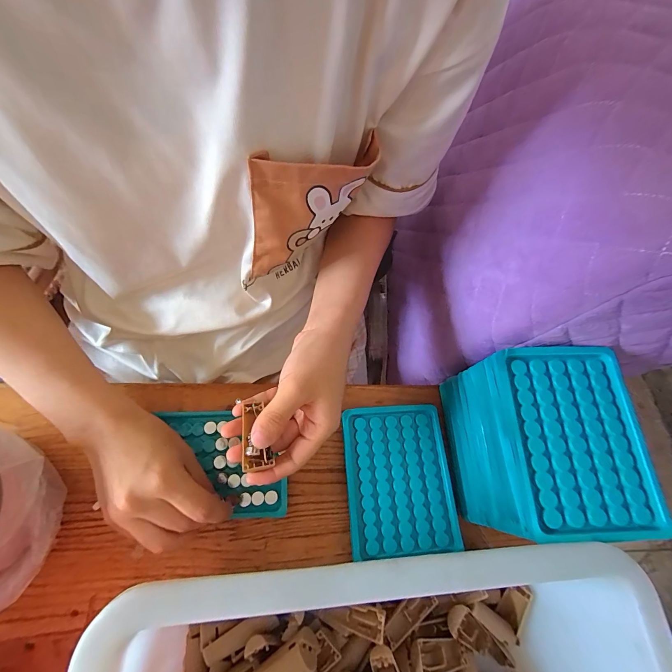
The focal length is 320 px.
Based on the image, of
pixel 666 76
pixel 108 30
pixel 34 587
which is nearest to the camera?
pixel 108 30

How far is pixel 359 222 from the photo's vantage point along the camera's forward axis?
1.096 feet

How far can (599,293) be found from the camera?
0.203 metres

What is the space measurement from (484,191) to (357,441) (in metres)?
0.263

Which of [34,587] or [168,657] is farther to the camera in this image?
[34,587]

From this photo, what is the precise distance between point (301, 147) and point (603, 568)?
320 millimetres

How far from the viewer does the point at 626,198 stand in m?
0.187

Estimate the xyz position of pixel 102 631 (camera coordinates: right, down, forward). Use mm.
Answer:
(-114, 145, 157)

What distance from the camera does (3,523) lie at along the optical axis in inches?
8.56

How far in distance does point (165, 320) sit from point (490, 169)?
33.0 centimetres

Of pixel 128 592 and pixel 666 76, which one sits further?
pixel 666 76

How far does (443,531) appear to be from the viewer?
0.933 feet

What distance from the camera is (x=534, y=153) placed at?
0.827ft

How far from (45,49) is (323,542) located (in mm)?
368

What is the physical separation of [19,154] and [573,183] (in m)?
0.339

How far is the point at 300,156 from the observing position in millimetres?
207

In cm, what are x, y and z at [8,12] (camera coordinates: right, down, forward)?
(-14.0, -13.8, 13.6)

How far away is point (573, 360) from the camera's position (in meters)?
0.251

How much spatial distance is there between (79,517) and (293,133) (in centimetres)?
34.6

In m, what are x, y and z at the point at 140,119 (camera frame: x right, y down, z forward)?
(-0.109, -0.121, 0.179)

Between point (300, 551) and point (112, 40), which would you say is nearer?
point (112, 40)

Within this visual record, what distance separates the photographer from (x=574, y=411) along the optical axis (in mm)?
237

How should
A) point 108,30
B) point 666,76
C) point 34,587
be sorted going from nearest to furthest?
1. point 108,30
2. point 666,76
3. point 34,587
